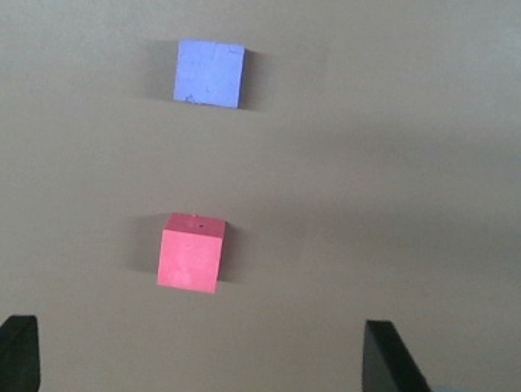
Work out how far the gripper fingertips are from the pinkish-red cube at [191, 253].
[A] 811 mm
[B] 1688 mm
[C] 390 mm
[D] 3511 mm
[C] 390 mm
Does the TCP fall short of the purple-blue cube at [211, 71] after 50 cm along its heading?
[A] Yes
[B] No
[B] No
